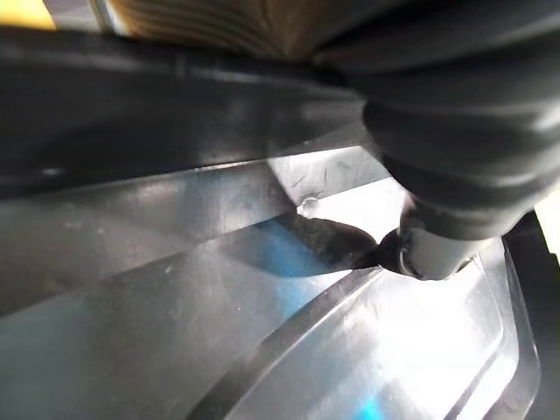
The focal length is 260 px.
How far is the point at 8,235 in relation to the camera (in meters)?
0.084

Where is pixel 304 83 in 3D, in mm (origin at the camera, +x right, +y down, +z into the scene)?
(4, -34, 66)

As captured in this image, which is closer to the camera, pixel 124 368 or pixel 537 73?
pixel 537 73

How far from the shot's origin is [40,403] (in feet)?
0.283

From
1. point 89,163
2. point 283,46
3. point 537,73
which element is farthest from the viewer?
point 89,163

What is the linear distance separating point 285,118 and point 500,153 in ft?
0.183

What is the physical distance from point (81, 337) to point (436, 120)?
126 millimetres

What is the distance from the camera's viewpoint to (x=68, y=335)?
92 mm

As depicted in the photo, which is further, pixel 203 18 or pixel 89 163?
pixel 89 163

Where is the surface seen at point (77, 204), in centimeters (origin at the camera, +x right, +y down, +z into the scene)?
(-7.5, -0.5, 9.4)

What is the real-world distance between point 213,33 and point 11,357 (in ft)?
0.381

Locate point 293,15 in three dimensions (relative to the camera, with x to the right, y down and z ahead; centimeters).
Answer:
(0.1, -3.8, 5.0)

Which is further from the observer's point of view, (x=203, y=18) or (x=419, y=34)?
(x=203, y=18)

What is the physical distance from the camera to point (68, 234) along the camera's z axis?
0.093 m

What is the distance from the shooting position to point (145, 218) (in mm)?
101

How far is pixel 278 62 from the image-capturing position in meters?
0.062

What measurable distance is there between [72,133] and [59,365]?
0.080 m

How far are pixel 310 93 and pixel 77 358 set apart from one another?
0.118 meters

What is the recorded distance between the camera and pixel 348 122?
0.309 feet

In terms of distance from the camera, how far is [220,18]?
0.060 m

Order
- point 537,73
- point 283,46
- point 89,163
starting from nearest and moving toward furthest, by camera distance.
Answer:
point 537,73 → point 283,46 → point 89,163

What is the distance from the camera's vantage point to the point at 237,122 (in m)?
0.078
